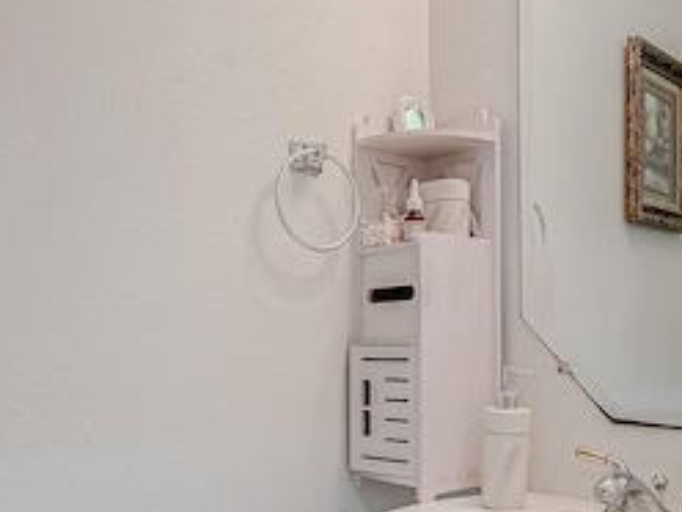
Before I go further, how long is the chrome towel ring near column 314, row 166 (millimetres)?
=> close to 157 mm
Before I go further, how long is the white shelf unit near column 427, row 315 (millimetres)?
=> close to 493 mm
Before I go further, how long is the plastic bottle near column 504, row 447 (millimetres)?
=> close to 177 mm
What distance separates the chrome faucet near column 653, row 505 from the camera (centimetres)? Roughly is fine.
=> Close to 102 cm.
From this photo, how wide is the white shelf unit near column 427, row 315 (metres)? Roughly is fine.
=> Close to 0.19 m.
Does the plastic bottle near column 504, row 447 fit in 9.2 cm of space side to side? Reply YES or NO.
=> YES
